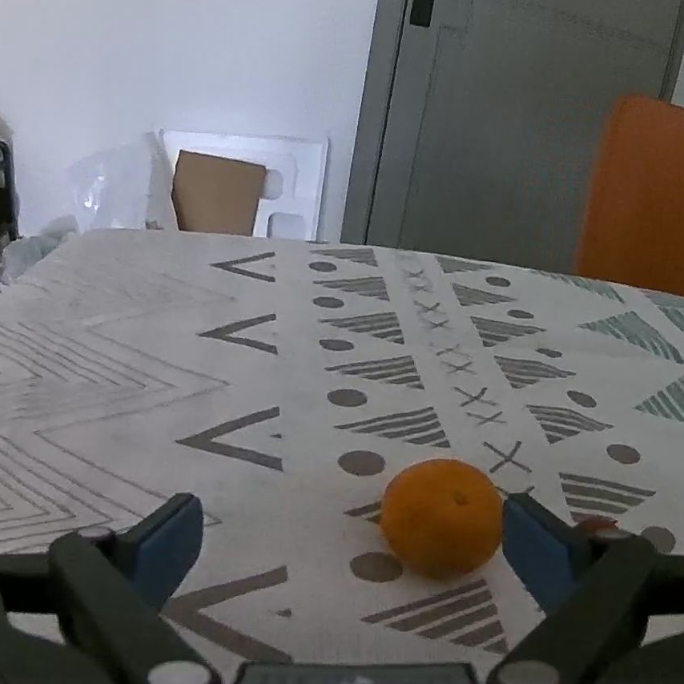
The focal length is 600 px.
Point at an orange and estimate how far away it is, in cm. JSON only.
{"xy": [439, 512], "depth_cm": 18.6}
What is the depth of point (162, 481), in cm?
21.4
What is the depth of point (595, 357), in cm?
34.0
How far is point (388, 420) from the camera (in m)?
0.263
